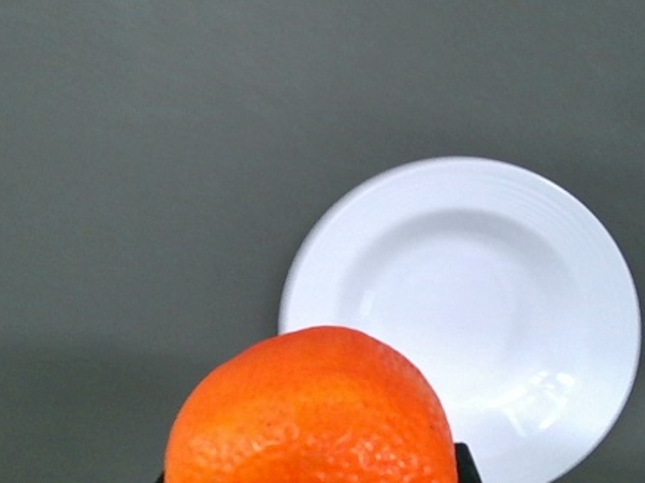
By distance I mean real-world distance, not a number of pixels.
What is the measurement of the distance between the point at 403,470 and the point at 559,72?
0.324 metres

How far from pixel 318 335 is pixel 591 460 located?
1.045ft

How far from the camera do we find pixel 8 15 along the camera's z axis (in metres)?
0.409

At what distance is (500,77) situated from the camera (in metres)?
0.365

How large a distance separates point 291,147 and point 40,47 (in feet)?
0.608

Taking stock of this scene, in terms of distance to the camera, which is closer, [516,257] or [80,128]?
[516,257]

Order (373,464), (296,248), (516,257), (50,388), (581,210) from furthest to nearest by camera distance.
(50,388)
(296,248)
(516,257)
(581,210)
(373,464)

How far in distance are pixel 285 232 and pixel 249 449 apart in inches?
11.26

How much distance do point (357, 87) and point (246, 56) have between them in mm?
77

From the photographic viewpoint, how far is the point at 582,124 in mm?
359

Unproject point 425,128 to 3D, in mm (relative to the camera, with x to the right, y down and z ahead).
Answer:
(67, -73, 373)

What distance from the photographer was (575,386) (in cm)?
34.2

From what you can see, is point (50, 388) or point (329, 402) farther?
point (50, 388)

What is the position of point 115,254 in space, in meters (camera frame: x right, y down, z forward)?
(-0.144, 0.010, 0.408)

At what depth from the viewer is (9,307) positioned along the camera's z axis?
16.56 inches

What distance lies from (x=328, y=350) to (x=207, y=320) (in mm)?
286

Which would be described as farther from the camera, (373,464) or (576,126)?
(576,126)

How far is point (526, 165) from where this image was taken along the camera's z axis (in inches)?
14.36

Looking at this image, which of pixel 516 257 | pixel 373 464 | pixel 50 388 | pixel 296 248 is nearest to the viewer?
pixel 373 464

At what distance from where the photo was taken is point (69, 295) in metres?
0.414

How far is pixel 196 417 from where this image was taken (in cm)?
11.7

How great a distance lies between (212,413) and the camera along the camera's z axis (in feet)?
0.379

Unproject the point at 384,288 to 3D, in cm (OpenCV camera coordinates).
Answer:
(4.0, 3.1, 36.7)
